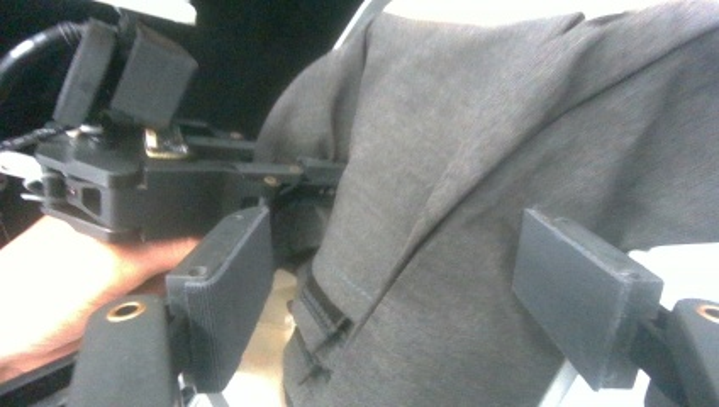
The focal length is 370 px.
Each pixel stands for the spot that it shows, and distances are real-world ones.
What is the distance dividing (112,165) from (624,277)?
0.484ft

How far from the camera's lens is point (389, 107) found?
171 millimetres

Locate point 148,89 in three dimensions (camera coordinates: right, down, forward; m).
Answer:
(-0.072, -0.039, 0.126)

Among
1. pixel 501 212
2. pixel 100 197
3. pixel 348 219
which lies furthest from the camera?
pixel 348 219

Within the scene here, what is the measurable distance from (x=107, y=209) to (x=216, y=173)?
38 mm

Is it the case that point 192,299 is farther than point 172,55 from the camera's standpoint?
No

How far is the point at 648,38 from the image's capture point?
108mm

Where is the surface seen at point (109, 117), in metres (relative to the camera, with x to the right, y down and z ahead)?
(-0.089, -0.030, 0.130)

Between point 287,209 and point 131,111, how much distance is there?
84mm

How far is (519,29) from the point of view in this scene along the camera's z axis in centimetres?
13.5

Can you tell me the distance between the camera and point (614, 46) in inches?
4.41

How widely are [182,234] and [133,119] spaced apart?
46 mm

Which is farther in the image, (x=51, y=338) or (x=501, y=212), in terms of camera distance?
(x=51, y=338)

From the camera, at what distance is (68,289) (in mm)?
144

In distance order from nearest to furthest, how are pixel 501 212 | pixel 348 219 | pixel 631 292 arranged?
pixel 631 292 → pixel 501 212 → pixel 348 219

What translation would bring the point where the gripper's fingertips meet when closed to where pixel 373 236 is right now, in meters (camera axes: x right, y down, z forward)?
(-0.002, 0.008, 0.050)

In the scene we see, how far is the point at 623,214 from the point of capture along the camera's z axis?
0.101 metres

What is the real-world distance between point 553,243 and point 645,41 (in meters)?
0.075

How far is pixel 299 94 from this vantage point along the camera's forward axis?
0.698 ft

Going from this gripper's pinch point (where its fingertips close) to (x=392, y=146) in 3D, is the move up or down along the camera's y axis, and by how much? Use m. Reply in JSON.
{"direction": "up", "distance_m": 0.031}

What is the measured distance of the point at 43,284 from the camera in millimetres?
149

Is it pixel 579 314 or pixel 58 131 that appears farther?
pixel 58 131

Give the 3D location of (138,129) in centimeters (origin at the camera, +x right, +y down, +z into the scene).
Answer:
(-8.3, -2.8, 13.8)

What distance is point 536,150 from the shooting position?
0.400ft

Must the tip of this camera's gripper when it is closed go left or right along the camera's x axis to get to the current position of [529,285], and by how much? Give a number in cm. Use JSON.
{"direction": "right", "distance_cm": 3.4}

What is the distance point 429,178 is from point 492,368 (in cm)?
7.4

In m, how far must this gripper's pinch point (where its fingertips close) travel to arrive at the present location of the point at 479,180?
0.030
